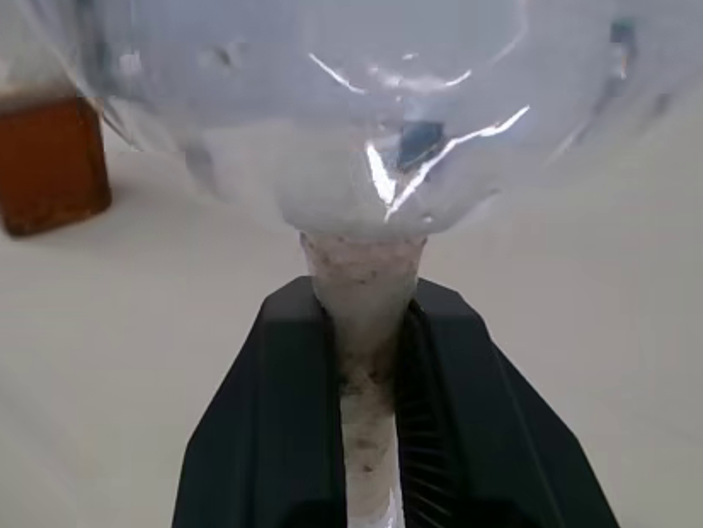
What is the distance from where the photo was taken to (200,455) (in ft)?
0.21

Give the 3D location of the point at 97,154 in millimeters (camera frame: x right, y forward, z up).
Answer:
(-118, 301, 51)

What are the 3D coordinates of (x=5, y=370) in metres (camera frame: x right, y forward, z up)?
(-0.116, 0.217, -0.036)

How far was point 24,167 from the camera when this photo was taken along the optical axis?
283 millimetres

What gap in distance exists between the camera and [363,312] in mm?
79

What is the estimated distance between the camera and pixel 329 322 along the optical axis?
79 mm

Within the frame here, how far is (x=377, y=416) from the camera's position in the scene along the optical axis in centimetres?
9.0

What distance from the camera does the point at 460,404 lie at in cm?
6.8

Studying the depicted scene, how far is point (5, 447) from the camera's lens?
18.9cm

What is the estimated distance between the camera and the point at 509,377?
7.4cm

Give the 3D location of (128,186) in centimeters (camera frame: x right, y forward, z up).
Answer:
(-11.5, 33.6, 4.0)

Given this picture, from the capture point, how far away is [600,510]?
0.209 ft

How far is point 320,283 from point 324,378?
1.2cm
